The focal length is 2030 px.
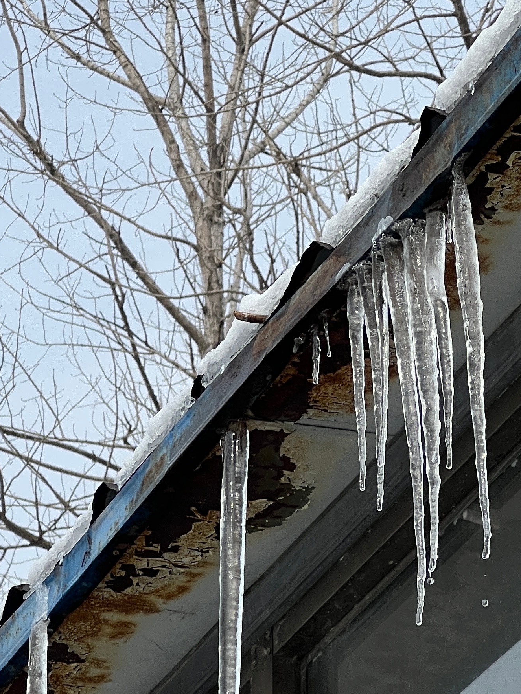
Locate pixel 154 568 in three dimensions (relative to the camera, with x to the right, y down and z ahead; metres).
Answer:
(-0.20, 0.42, 3.91)

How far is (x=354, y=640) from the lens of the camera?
155 inches

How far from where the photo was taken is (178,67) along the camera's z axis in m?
12.3

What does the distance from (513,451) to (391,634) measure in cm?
47

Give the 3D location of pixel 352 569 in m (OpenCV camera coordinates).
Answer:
(0.18, 0.43, 3.93)

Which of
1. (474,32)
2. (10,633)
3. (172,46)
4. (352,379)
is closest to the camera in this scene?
(352,379)

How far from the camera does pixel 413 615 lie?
373cm

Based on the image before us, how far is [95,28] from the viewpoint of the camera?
12.8 meters

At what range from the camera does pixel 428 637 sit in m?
3.67

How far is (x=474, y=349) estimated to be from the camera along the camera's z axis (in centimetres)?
322

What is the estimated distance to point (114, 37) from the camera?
12680 millimetres

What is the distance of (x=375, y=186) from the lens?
3222mm

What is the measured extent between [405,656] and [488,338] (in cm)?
61

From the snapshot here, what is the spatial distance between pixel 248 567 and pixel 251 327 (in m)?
0.82

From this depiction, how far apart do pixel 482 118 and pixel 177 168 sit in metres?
9.28

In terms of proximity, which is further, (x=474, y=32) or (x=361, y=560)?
(x=474, y=32)

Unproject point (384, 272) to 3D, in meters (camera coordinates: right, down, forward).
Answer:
(0.20, -0.12, 3.21)

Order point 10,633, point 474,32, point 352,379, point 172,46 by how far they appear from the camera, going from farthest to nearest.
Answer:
1. point 172,46
2. point 474,32
3. point 10,633
4. point 352,379

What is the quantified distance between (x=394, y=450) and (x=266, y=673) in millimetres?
618

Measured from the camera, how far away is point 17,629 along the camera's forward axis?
403 cm

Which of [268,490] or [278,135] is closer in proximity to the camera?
[268,490]

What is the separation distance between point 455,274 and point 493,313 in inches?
10.7

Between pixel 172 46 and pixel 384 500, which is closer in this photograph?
pixel 384 500
